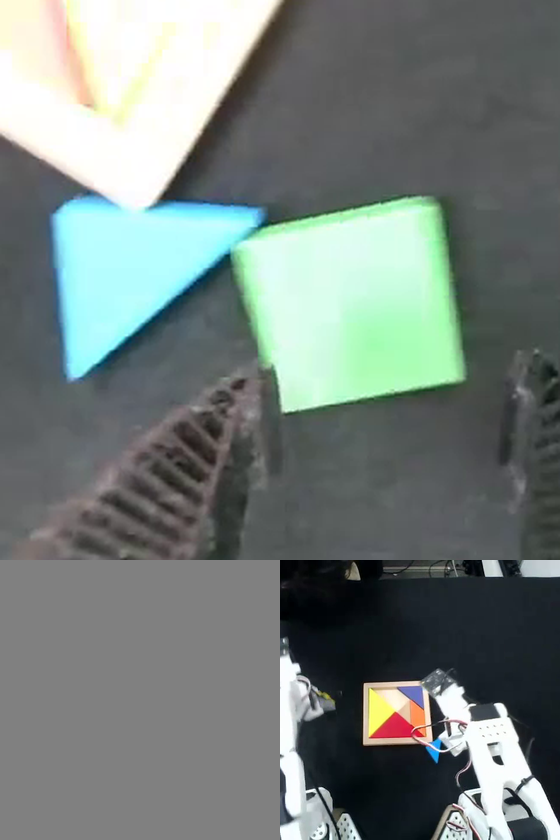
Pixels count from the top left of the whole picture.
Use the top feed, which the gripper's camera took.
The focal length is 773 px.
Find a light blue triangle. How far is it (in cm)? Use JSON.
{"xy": [127, 275], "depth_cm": 13.7}
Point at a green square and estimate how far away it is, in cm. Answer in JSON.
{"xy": [348, 301], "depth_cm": 14.1}
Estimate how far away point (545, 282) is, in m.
0.15
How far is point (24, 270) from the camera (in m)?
0.14
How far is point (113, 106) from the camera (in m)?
0.13
